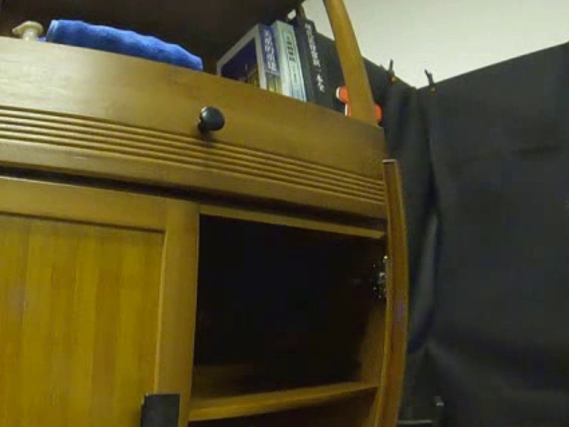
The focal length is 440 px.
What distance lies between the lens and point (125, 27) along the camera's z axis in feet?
2.553

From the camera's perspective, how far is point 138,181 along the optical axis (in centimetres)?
34.1

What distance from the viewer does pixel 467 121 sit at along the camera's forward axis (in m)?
1.330

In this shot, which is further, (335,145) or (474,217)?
(474,217)

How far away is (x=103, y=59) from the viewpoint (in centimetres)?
36.3

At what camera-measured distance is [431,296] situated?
1.259 m

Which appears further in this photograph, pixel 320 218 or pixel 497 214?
pixel 497 214

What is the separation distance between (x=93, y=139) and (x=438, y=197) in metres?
1.198

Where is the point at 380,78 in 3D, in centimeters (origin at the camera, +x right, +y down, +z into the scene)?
(35.2, -50.2, 135.8)

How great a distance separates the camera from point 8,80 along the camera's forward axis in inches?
11.62

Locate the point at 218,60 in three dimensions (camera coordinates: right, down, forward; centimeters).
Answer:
(-11.8, -36.8, 85.4)

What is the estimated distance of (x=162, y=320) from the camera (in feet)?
1.048

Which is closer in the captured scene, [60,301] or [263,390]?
[60,301]

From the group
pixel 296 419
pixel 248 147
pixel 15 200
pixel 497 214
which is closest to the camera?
pixel 15 200

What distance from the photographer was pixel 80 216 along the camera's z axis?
30.1cm

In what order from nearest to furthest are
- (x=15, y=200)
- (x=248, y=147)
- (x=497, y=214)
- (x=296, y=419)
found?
(x=15, y=200) < (x=248, y=147) < (x=296, y=419) < (x=497, y=214)

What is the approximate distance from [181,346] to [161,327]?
25 millimetres

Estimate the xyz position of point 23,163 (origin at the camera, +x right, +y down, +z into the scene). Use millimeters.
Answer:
(-196, -47, 281)

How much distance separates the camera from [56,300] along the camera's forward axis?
274 millimetres

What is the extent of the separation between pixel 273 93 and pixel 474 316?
1003 millimetres

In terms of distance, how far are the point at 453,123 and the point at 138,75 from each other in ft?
4.052

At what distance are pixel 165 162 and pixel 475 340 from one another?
1.110m

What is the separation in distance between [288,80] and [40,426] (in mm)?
626
